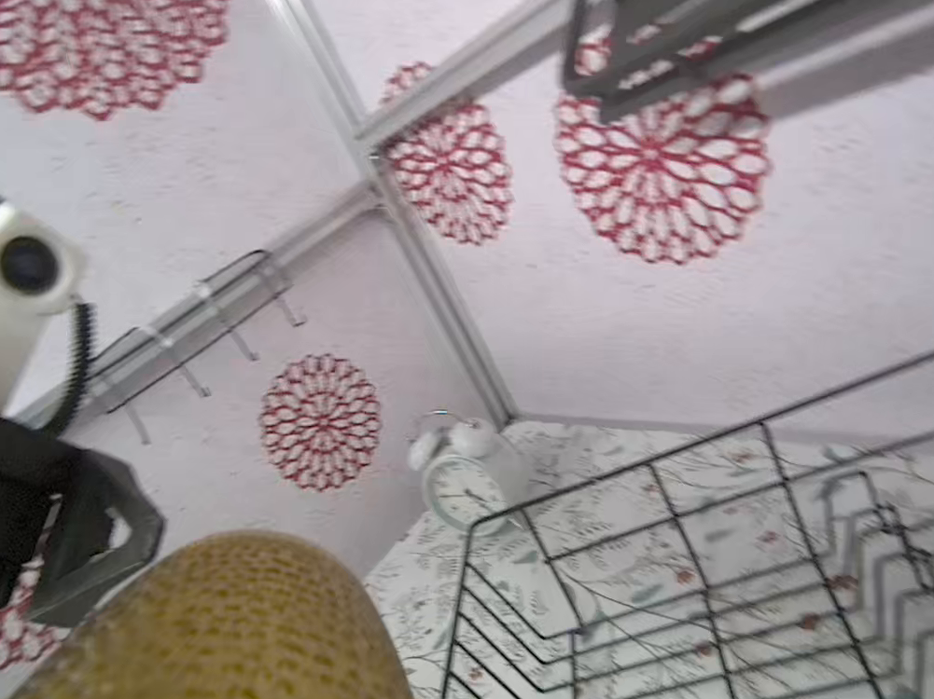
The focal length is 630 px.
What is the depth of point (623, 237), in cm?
64.0
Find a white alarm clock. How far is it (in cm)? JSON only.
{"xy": [476, 469], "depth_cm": 68.0}
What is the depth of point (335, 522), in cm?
85.6
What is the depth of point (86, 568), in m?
0.25
